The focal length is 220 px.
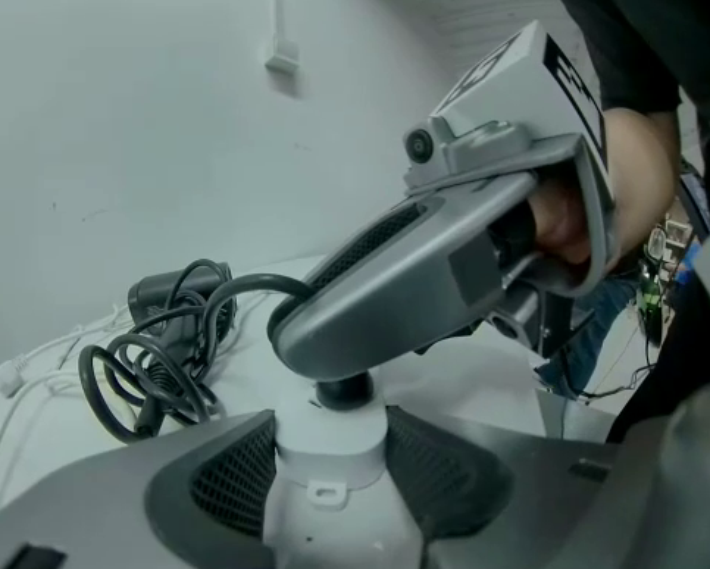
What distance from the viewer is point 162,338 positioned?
0.125m

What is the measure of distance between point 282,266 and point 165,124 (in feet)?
1.344

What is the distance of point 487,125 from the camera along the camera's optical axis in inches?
3.30

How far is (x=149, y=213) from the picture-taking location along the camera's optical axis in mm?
312

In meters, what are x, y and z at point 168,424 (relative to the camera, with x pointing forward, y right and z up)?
(0.103, -0.127, -0.096)

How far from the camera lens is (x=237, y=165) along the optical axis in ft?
1.439

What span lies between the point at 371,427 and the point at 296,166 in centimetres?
63.8

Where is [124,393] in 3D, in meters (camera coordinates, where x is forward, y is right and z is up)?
(0.083, -0.141, -0.066)

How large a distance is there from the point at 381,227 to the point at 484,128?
0.227ft

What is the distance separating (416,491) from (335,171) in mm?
767

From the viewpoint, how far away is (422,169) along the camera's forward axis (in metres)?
0.117

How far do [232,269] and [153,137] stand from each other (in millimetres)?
334

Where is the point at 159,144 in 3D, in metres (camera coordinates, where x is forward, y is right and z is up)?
(0.298, -0.366, 0.287)

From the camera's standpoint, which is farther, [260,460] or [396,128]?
[396,128]

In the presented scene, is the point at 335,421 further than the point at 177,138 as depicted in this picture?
No

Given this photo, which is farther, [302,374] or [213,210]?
[213,210]

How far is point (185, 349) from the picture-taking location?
0.429 ft

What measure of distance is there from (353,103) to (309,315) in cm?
91.0

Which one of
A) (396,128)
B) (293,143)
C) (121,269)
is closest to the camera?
(121,269)

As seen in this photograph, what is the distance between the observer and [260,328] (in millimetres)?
224

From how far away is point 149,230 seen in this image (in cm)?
31.7

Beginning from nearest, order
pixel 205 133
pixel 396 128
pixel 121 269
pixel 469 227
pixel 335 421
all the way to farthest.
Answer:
pixel 469 227 → pixel 335 421 → pixel 121 269 → pixel 205 133 → pixel 396 128

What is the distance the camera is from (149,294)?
6.74 inches
